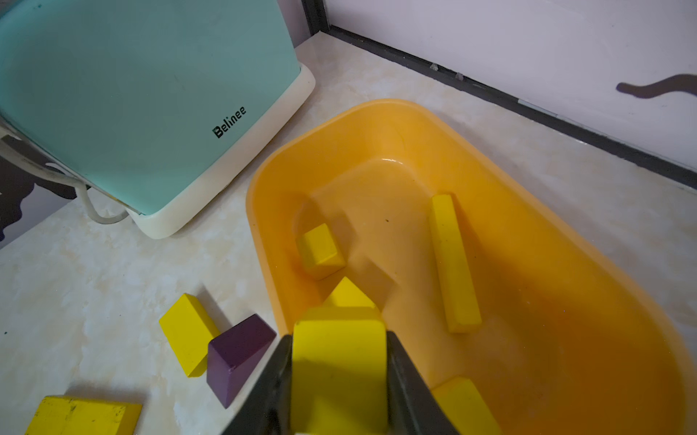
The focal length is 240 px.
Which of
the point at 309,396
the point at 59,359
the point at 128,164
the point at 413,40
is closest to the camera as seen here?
the point at 309,396

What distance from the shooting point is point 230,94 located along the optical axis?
0.255 metres

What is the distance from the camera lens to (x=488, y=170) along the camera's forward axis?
159 millimetres

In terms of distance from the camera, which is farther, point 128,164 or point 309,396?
point 128,164

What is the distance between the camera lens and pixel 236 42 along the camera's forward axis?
24.2 centimetres

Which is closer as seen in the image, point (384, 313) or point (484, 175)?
point (484, 175)

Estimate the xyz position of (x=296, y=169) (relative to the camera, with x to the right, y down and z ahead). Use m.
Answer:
(-0.040, -0.035, 0.228)

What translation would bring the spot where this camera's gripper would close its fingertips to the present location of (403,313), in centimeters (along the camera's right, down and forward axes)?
(4.7, 2.3, 8.9)

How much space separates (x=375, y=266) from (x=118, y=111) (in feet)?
0.783

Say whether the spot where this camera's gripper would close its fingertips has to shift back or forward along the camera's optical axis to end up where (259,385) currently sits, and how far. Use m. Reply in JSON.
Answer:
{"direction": "back", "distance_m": 0.028}

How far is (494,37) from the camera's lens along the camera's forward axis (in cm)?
27.4

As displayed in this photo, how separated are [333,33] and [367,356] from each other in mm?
528

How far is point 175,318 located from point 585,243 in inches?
11.56

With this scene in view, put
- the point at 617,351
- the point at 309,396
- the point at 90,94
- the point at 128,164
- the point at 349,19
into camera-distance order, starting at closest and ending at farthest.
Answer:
the point at 309,396 < the point at 617,351 < the point at 90,94 < the point at 128,164 < the point at 349,19

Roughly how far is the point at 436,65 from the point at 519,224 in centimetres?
27.9

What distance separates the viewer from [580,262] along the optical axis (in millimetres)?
128

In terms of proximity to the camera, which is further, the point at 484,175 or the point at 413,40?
the point at 413,40

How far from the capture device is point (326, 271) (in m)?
0.202

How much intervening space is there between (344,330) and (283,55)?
0.301 metres

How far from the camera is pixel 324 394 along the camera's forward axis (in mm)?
75

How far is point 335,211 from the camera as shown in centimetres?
24.3

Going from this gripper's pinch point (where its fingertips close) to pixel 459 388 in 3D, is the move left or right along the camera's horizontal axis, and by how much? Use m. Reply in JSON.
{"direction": "right", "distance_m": 0.064}

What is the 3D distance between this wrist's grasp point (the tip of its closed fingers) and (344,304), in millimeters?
74

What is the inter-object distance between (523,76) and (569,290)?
0.777 ft

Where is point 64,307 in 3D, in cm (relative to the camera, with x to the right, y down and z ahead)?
(-30.1, 10.1, 26.6)

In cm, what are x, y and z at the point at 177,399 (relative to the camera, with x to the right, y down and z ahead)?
(-12.9, 14.2, 19.5)

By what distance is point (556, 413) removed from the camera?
13.7 centimetres
